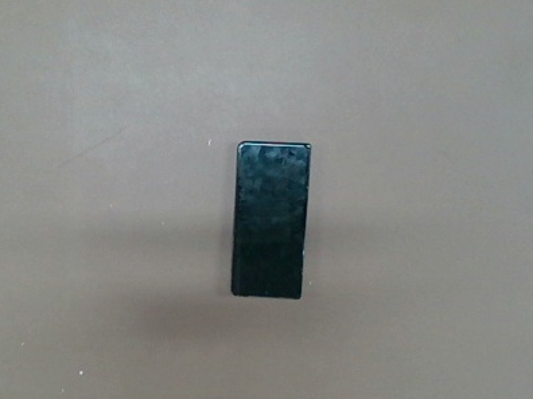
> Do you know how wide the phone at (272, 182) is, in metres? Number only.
0.072
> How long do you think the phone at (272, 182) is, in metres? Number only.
0.155
